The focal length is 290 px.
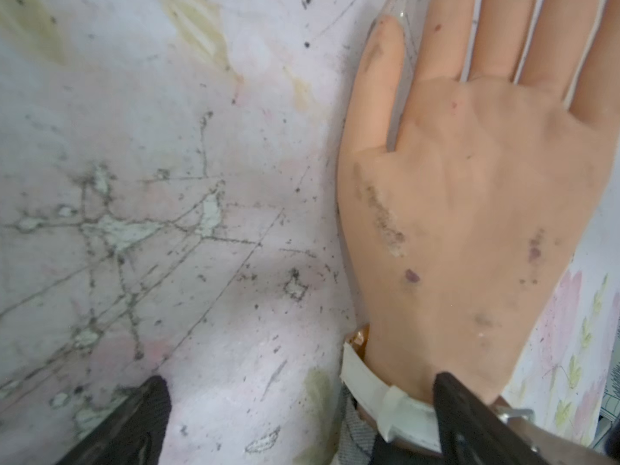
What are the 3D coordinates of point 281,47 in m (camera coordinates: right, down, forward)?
(-0.010, -0.062, 0.102)

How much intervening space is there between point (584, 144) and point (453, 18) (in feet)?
0.206

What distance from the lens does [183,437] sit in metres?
0.104

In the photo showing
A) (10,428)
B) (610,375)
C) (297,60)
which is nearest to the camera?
(10,428)

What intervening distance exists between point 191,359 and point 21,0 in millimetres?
103

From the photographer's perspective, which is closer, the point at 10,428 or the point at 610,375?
the point at 10,428

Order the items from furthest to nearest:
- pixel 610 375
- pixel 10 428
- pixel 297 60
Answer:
pixel 610 375 > pixel 297 60 > pixel 10 428

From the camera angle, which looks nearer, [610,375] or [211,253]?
[211,253]

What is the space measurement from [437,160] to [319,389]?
0.106 m

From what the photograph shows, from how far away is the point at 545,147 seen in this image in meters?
0.105

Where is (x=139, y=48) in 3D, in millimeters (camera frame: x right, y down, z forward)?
(-48, -49, 80)

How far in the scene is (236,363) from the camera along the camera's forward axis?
111 mm

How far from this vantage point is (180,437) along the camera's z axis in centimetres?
10.3

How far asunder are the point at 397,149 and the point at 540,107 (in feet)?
0.165

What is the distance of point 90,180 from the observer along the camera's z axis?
7.8cm

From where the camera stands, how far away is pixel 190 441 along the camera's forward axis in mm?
105

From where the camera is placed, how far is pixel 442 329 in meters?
0.107

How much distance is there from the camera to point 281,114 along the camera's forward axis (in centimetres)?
10.6

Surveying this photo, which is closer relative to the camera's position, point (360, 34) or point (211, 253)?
point (211, 253)

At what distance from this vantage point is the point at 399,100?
0.444 feet

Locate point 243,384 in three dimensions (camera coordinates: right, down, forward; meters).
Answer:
(-0.026, 0.056, 0.114)

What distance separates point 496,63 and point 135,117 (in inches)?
5.04

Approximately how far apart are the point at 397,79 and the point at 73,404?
0.481 feet
